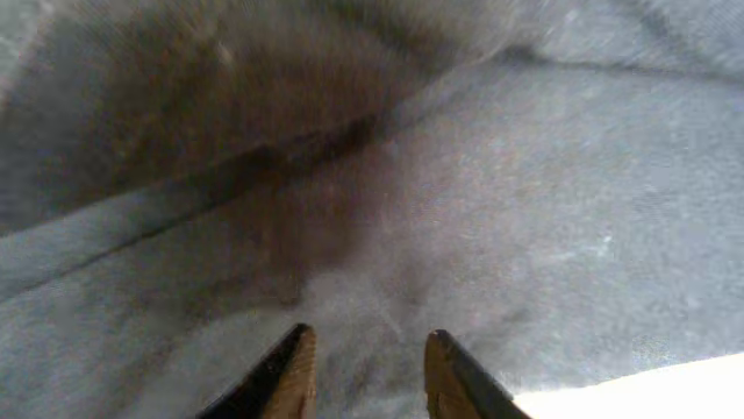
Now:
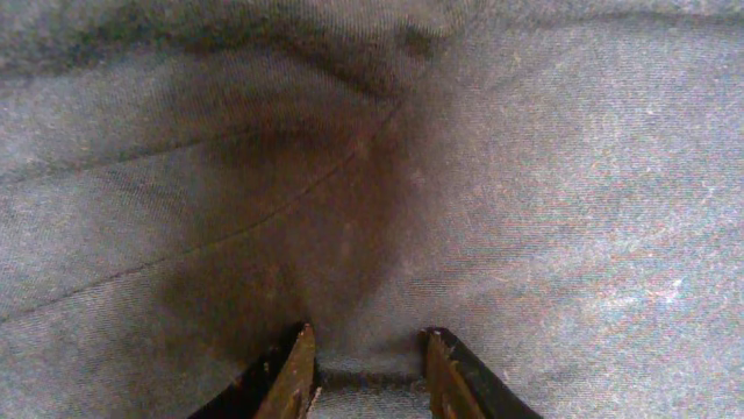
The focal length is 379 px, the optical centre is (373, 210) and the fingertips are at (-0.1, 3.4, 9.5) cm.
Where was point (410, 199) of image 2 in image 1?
[386, 167]
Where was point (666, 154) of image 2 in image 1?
[601, 130]
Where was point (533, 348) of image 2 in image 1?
[492, 296]
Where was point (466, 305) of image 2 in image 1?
[439, 261]
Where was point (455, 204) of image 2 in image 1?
[426, 171]
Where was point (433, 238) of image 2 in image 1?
[408, 200]
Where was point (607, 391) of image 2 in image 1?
[550, 329]
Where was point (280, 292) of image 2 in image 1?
[275, 249]
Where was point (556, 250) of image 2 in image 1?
[511, 212]
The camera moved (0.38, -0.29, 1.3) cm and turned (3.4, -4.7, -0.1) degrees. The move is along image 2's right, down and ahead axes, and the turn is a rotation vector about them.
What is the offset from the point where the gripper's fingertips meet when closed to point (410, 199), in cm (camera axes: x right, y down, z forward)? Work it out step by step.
Match in image 1: (386, 167)
Lens distortion: small
Corrected for the turn = (386, 167) rotated by (-3.4, 4.7, 0.1) degrees = (417, 190)
Parallax in y = 190 − 199 = -9 px, too small to triangulate
Depth by eye ≈ 8.9 cm
Right of the camera = (x − centre x) × depth / focal length = (410 − 373) × 8.9 / 379 = 0.9 cm
Down from the camera = (y − centre y) × depth / focal length = (199 − 210) × 8.9 / 379 = -0.3 cm
From the fingertips = (right, down, depth) − fingertips = (0.9, -0.3, 8.9) − (-0.1, 3.4, 9.5) = (1.0, -3.7, -0.6) cm
Between the fingers? no
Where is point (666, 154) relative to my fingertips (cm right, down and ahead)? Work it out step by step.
Match in image 1: (601, 130)
Lens distortion: small
Corrected for the turn = (601, 130) rotated by (-3.4, 4.7, 0.1) degrees = (643, 150)
Parallax in x = 643 − 666 = -23 px
Pixels from centre = 643 − 373 = 270 px
Depth = (focal length × move right − pixels from centre × move ahead) / parallax = (379 × 0.38 − 270 × 1.3) / (-23) = (144.02 − 351) / (-23) = -206.98 / (-23) = 9.0 cm
Right of the camera ≈ 7.1 cm
Down from the camera ≈ -1.4 cm
From the fingertips = (right, down, depth) − fingertips = (7.1, -1.4, 9.0) − (-0.1, 3.4, 9.5) = (7.2, -4.8, -0.5) cm
Between the fingers? no
